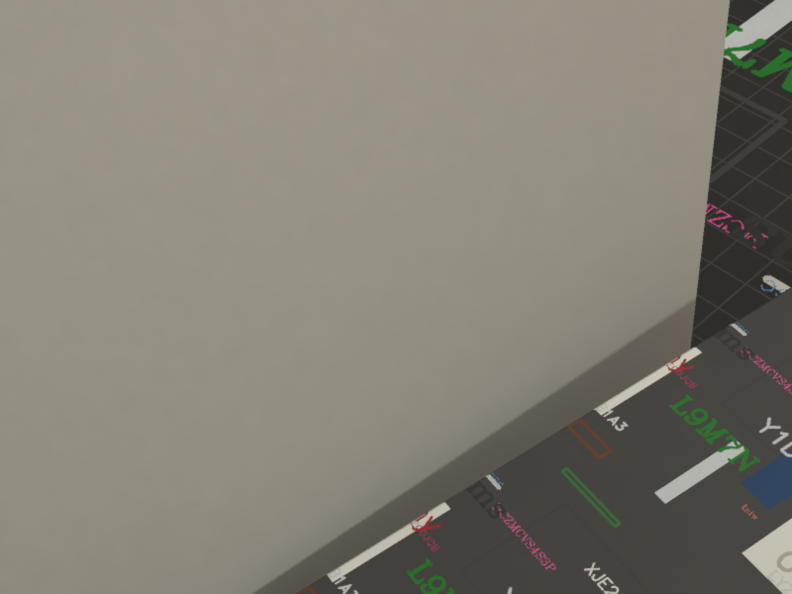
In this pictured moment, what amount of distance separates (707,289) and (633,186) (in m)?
0.130

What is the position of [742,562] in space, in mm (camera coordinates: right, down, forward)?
(75, 57, 285)

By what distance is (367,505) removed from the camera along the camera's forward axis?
312mm

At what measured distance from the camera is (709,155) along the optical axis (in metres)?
0.323

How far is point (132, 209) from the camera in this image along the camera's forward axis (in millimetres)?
213

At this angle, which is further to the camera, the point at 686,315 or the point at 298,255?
the point at 686,315

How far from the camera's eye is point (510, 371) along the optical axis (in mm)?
319

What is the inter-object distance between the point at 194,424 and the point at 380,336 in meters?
0.045

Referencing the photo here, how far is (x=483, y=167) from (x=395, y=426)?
2.63 inches

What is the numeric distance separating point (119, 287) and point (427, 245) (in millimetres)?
72

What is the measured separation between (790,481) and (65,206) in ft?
0.582

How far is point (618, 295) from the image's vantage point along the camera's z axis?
1.091 ft

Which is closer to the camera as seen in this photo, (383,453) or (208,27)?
(208,27)

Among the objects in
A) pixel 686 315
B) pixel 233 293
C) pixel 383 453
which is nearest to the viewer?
pixel 233 293

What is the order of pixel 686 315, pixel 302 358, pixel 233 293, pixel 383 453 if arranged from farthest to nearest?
pixel 686 315, pixel 383 453, pixel 302 358, pixel 233 293

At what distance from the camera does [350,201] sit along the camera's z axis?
24.7cm

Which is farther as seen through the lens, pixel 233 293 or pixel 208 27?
pixel 233 293

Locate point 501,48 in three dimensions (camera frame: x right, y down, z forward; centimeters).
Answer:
(2.0, -4.7, 25.0)

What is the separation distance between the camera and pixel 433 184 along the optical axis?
26.0cm

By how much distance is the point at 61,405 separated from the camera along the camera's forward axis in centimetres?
22.8

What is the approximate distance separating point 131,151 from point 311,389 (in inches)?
3.18

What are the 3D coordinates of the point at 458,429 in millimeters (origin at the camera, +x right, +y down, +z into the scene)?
(15, 32, 319)

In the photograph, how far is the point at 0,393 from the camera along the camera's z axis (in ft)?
0.713
